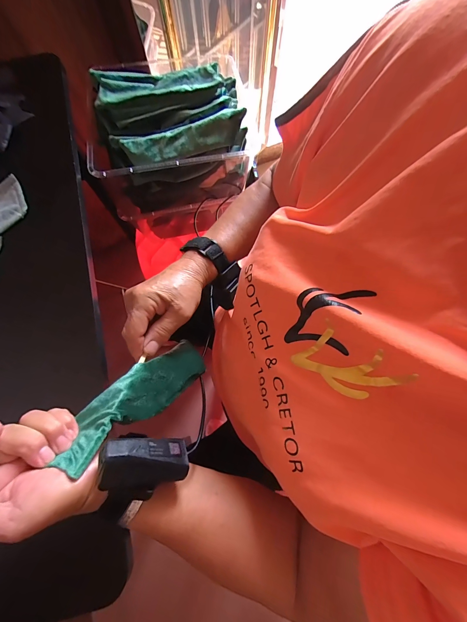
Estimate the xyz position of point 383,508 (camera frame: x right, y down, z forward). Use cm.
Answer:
(8.3, 10.9, 15.1)

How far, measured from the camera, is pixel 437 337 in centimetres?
14.3

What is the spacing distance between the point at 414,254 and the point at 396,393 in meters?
0.08

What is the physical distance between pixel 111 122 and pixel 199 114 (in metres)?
0.15

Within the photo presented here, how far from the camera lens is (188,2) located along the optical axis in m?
0.55

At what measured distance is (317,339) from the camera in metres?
0.19

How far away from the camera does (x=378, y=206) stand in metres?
0.16

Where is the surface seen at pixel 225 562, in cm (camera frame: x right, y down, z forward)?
(-0.7, 21.2, 23.1)

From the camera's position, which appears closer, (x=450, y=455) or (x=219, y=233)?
(x=450, y=455)

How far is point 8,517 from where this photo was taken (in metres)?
0.20

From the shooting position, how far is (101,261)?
100.9 centimetres

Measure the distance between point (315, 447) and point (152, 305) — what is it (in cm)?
19.9

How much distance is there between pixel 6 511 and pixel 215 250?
0.30m

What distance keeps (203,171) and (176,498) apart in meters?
0.49

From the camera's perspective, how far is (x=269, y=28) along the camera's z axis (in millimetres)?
757

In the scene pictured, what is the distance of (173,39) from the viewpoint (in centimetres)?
57.8

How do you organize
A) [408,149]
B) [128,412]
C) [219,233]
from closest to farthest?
[408,149]
[128,412]
[219,233]

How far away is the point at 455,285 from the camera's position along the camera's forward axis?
0.14m

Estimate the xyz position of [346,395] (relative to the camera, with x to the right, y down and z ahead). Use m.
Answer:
(0.072, 0.054, 0.174)

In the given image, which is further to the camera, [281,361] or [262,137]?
[262,137]

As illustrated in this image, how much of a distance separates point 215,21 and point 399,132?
77.3 centimetres

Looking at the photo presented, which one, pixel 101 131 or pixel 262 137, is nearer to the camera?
pixel 101 131

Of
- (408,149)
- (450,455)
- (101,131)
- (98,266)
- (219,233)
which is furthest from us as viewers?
(98,266)
